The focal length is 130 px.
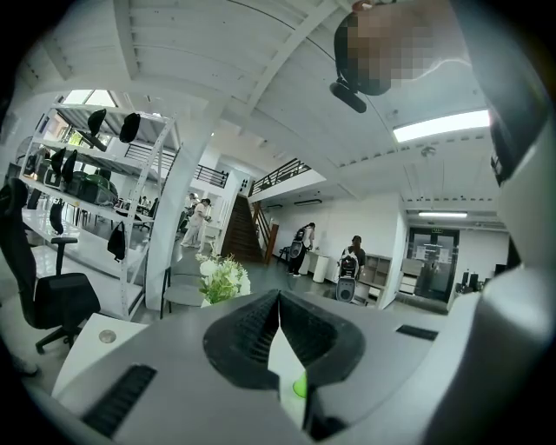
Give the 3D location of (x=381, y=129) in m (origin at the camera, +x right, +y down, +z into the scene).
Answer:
(1.419, -1.271, 1.230)

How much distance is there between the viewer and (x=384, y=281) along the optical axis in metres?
2.087

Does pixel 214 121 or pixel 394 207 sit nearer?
pixel 214 121

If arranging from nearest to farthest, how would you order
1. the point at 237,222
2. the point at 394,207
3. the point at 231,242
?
1. the point at 394,207
2. the point at 231,242
3. the point at 237,222

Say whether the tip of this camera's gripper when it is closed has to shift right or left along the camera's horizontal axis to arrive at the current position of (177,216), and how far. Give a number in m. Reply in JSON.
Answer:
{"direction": "left", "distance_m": 1.069}

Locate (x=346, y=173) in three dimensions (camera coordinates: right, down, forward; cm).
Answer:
(135.4, -98.9, 224.2)

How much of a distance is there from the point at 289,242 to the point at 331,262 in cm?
171.5

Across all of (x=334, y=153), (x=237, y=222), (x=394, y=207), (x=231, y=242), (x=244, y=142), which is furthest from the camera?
(x=244, y=142)

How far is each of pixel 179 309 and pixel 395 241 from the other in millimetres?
3818

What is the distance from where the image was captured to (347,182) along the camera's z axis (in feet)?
8.467

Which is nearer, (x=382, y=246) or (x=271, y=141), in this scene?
(x=271, y=141)

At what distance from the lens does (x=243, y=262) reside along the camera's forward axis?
337.9cm

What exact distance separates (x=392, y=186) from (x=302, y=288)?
2907mm

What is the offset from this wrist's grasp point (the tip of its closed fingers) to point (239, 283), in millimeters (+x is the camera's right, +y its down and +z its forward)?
(-104, 103, 214)

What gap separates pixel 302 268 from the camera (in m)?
3.443

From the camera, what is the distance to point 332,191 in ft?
11.083

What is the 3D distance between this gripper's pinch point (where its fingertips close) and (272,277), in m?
2.868

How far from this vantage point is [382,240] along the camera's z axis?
7.715 feet

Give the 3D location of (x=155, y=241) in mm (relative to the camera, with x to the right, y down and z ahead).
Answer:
(-1235, 169, 1069)

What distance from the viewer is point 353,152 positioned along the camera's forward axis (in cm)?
185.8

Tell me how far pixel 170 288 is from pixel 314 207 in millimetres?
4033

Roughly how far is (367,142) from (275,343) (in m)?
2.475

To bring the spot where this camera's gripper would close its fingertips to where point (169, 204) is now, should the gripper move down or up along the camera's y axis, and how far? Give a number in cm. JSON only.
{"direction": "up", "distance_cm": 26.3}

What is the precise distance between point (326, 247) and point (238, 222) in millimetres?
2767

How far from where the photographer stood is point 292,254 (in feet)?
10.990

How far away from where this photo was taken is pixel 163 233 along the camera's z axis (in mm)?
1109

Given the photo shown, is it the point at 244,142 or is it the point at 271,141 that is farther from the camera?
the point at 244,142
